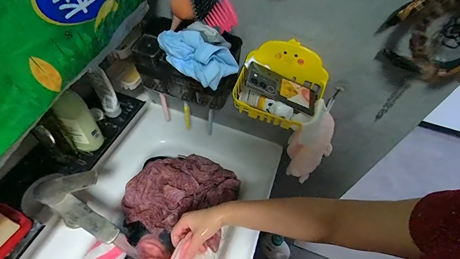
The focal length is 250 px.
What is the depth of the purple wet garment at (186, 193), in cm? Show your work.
Edges: (126, 221), (232, 171)
Actual size ≈ 32.6 cm
Size in the image = √((232 − 126)² + (221 − 171)²) = 117 px
Distance from the camera = focal length × actual size / size in the image = 250 × 32.6 / 117 = 69.7 cm
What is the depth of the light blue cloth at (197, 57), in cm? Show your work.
Edges: (160, 33), (228, 75)
Actual size ≈ 15.5 cm
Size in the image = √((228 − 160)² + (75 − 33)²) = 80 px
Distance from the camera = focal length × actual size / size in the image = 250 × 15.5 / 80 = 48.4 cm
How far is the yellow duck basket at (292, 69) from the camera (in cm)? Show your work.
Edges: (295, 39), (261, 121)
Actual size ≈ 19.7 cm
Size in the image = √((295 − 261)² + (121 − 39)²) = 89 px
Distance from the camera = focal length × actual size / size in the image = 250 × 19.7 / 89 = 55.3 cm
